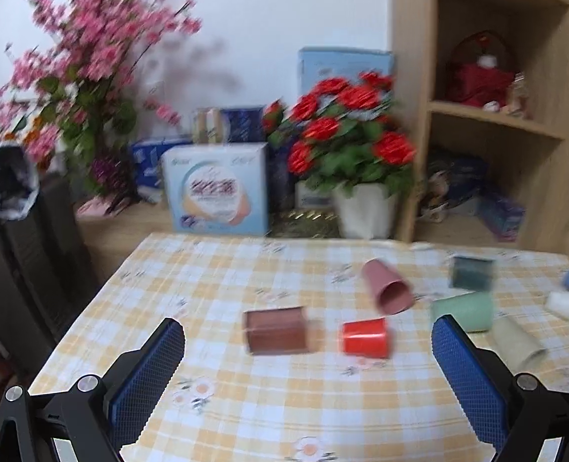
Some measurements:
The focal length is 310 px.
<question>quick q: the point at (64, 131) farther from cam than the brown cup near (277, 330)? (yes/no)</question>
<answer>Yes.</answer>
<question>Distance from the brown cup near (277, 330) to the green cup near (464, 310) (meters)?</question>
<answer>0.308 m.</answer>
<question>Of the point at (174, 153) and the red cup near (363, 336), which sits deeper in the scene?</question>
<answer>The point at (174, 153).</answer>
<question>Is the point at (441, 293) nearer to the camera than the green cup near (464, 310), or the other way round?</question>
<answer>The green cup near (464, 310).</answer>
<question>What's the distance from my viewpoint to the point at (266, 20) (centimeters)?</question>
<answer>82.3 cm.</answer>
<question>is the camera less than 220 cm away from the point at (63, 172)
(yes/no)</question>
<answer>Yes.</answer>
